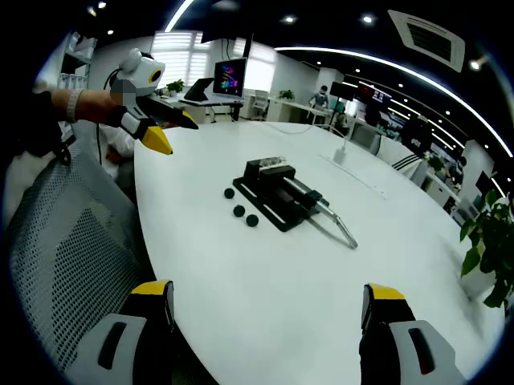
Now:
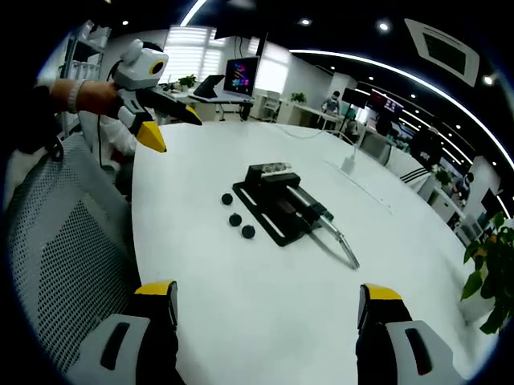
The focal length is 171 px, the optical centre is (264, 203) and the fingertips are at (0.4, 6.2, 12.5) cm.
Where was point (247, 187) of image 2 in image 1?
[247, 181]
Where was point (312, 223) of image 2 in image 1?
[309, 208]
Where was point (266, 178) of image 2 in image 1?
[264, 171]
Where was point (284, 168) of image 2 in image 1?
[280, 162]
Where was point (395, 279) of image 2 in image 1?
[394, 258]
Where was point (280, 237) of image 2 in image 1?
[281, 223]
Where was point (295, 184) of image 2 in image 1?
[291, 175]
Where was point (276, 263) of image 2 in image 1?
[278, 249]
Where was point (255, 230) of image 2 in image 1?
[258, 219]
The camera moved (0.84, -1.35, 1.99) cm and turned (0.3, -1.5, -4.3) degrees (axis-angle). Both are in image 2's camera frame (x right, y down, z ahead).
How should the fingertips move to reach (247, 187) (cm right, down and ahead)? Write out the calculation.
In image 1: (247, 181)
Lens distortion: small
Corrected for the turn = (247, 181) rotated by (-0.3, 1.5, 4.3) degrees = (253, 181)
Parallax in x = 253 - 247 = 6 px, too small to triangulate
Estimated depth ≈ 31.3 cm
Right of the camera = (x - centre x) · depth / focal length = (247 - 264) · 31.3 / 171 = -3.1 cm
Down from the camera = (y - centre y) · depth / focal length = (187 - 203) · 31.3 / 171 = -2.9 cm
Offset = (right, down, depth) - fingertips = (-3.1, -2.9, 31.3) - (0.4, 6.2, 12.5) = (-3.5, -9.1, 18.8) cm
Between the fingers? no
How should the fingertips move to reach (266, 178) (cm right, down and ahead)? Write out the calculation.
In image 1: (264, 171)
Lens distortion: small
Corrected for the turn = (264, 171) rotated by (-0.3, 1.5, 4.3) degrees = (271, 172)
Parallax in y = 172 - 178 = -6 px, too small to triangulate
Estimated depth ≈ 27.9 cm
Right of the camera = (x - centre x) · depth / focal length = (266 - 264) · 27.9 / 171 = 0.3 cm
Down from the camera = (y - centre y) · depth / focal length = (178 - 203) · 27.9 / 171 = -4.1 cm
Offset = (right, down, depth) - fingertips = (0.3, -4.1, 27.9) - (0.4, 6.2, 12.5) = (-0.1, -10.3, 15.4) cm
Between the fingers? no
